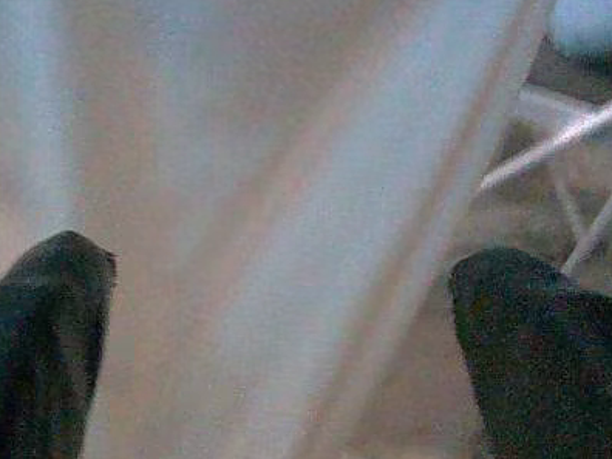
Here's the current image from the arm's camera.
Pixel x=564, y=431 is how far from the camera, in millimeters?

Close to 72 mm.

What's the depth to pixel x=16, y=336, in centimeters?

Roughly 6.3 cm.

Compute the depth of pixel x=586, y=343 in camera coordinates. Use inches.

About 2.8 in from the camera.

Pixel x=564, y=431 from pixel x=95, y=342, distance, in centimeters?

Best guess: 5.9 cm.

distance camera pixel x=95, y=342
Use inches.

3.3 in or so.

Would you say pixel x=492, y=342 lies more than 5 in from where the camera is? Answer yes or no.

no

